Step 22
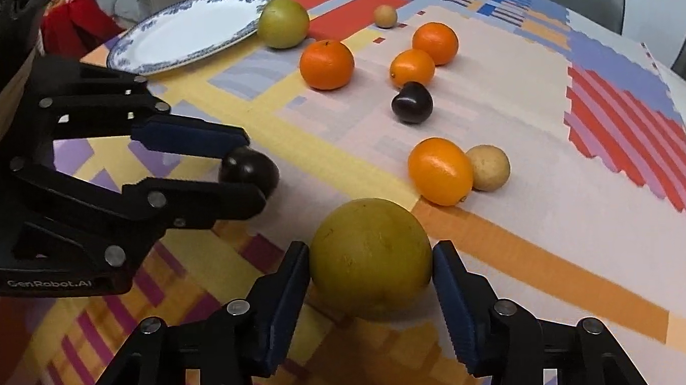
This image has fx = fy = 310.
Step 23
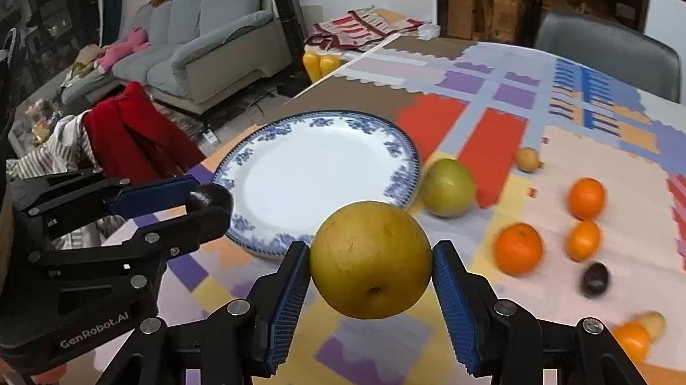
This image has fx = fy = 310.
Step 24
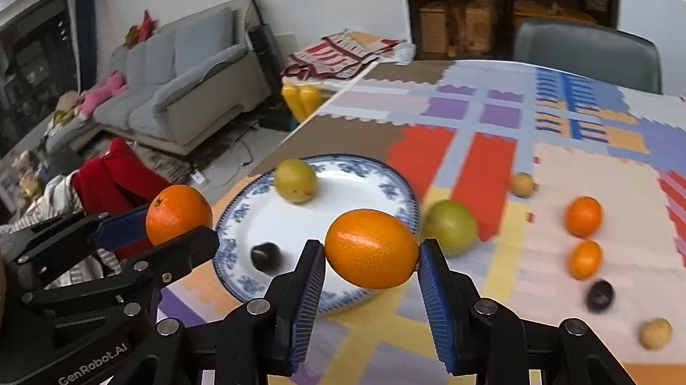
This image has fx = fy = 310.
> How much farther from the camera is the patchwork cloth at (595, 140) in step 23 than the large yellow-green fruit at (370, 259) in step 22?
232 millimetres
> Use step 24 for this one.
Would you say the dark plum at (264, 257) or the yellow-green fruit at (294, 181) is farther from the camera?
the yellow-green fruit
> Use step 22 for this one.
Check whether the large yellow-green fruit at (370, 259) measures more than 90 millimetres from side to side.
no
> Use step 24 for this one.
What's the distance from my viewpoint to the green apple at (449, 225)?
around 241 millimetres
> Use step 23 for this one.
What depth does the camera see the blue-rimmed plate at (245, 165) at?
around 327 millimetres
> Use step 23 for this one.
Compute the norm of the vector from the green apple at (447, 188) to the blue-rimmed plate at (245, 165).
around 219 millimetres
